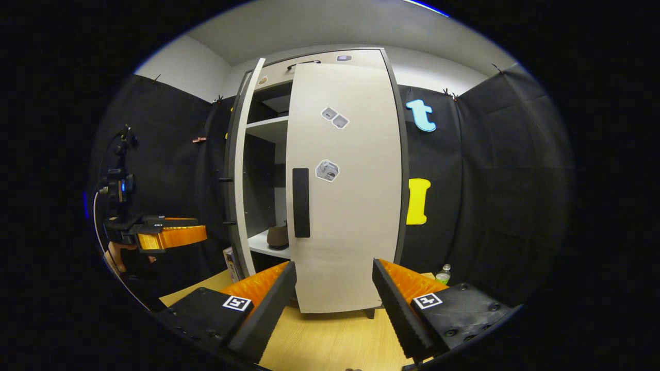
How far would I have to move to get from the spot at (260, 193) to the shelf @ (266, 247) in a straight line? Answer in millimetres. 267 mm
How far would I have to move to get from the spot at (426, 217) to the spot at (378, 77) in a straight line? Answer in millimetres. 904 mm
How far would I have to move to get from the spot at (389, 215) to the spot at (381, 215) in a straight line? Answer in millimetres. 18 mm
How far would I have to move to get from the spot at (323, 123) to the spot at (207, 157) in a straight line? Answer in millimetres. 763 mm
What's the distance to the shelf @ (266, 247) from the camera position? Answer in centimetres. 48.0 cm
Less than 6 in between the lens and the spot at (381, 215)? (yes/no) no
